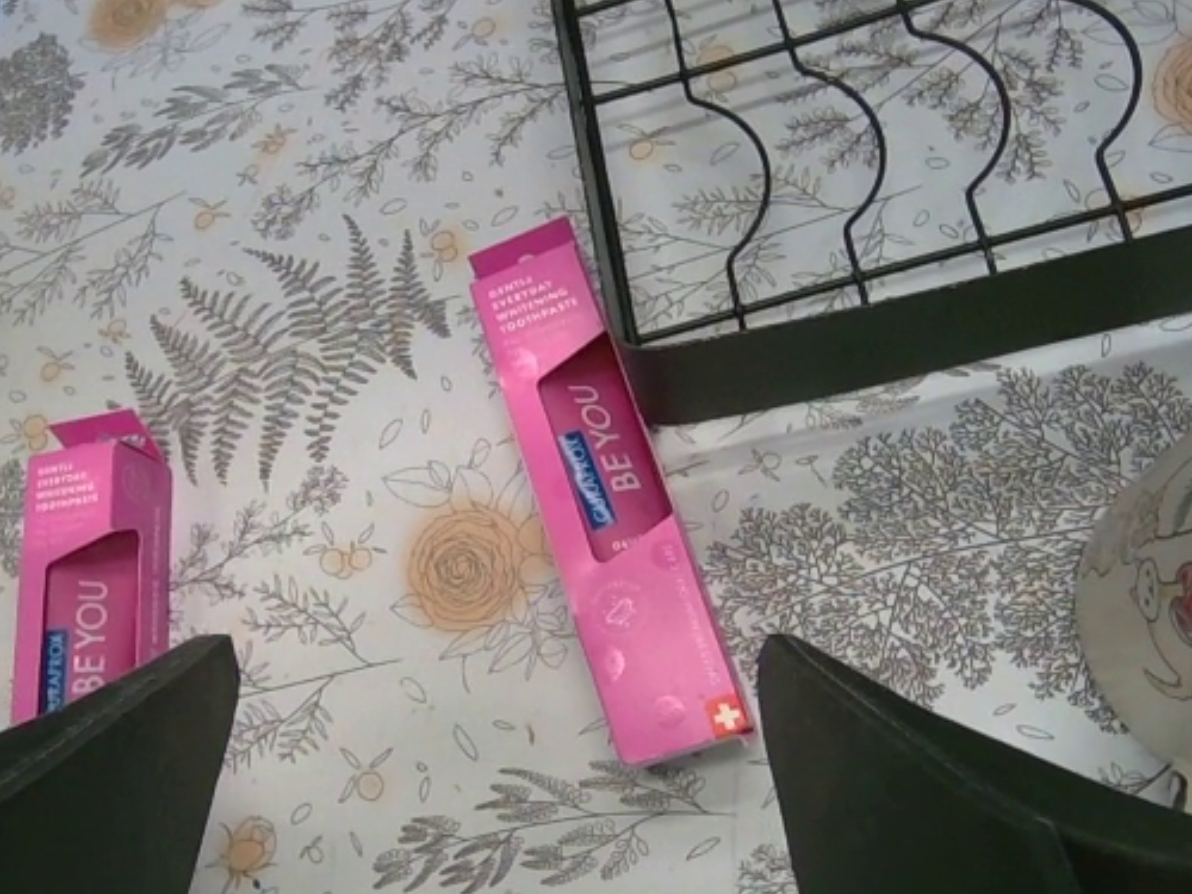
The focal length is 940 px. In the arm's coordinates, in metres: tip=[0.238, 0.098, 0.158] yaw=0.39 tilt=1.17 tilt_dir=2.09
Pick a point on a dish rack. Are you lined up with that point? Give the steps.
Dish rack: at (816, 70)
Going straight down, the gripper lands at: (615, 720)
Offset right in the picture ≈ 0.072 m
Offset up in the picture ≈ 0.221 m
Picture right, in the arm's axes = (cos(yaw), sin(yaw)) = (cos(0.39), sin(0.39)) = (0.925, 0.380)
Picture up, in the arm's axes = (-sin(yaw), cos(yaw)) = (-0.380, 0.925)
Move = offset right * picture right + offset up * picture up = 0.072 * (0.925, 0.380) + 0.221 * (-0.380, 0.925) = (-0.017, 0.232) m
Target = tip + move = (0.238, 0.098) + (-0.017, 0.232) = (0.221, 0.330) m
Length of the move = sqrt((-0.017)^2 + 0.232^2) = 0.233 m
Lined up (within 0.02 m)? 0.233 >= 0.02, so no
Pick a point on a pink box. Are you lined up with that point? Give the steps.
Pink box: at (652, 642)
Going straight down, the gripper lands at: (615, 720)
Offset right in the picture ≈ 0.011 m
Offset up in the picture ≈ 0.021 m
Picture right, in the arm's axes = (cos(yaw), sin(yaw)) = (cos(0.39), sin(0.39)) = (0.925, 0.380)
Picture up, in the arm's axes = (-sin(yaw), cos(yaw)) = (-0.380, 0.925)
Move = offset right * picture right + offset up * picture up = 0.011 * (0.925, 0.380) + 0.021 * (-0.380, 0.925) = (0.002, 0.024) m
Target = tip + move = (0.238, 0.098) + (0.002, 0.024) = (0.240, 0.122) m
Length of the move = sqrt(0.002^2 + 0.024^2) = 0.024 m
Lined up (within 0.02 m)? 0.024 >= 0.02, so no
